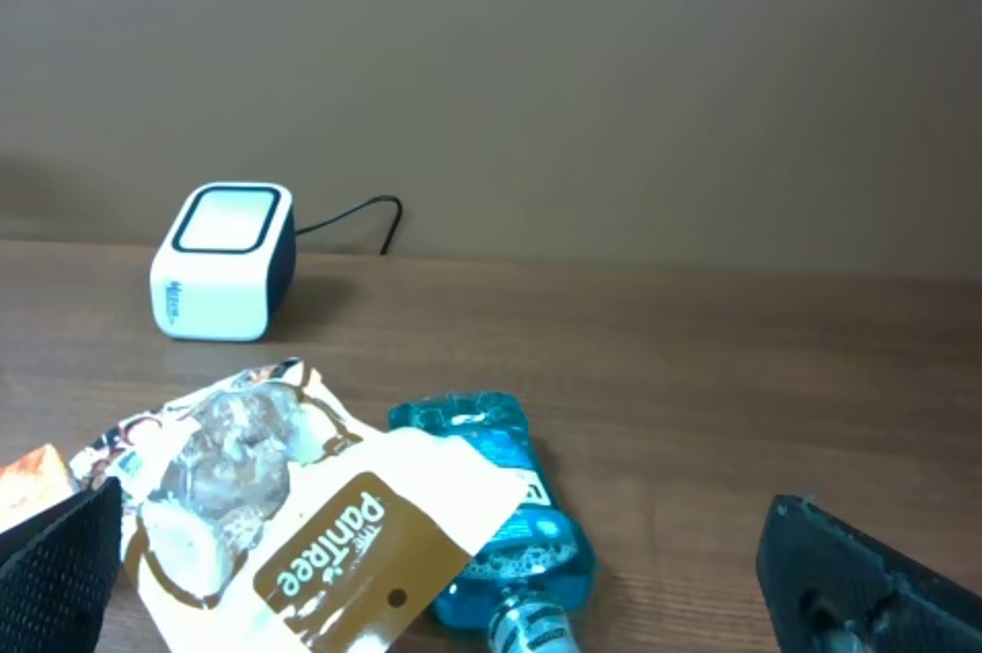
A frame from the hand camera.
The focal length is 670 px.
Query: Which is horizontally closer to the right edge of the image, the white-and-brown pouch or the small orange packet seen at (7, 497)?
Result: The white-and-brown pouch.
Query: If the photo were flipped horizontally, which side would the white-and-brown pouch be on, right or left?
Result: Right.
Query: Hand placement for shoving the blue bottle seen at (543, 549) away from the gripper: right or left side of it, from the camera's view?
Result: Left.
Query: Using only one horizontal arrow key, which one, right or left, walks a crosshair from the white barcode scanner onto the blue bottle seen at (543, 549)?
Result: Right.
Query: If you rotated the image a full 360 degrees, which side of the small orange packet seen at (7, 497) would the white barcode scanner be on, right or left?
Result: Right.
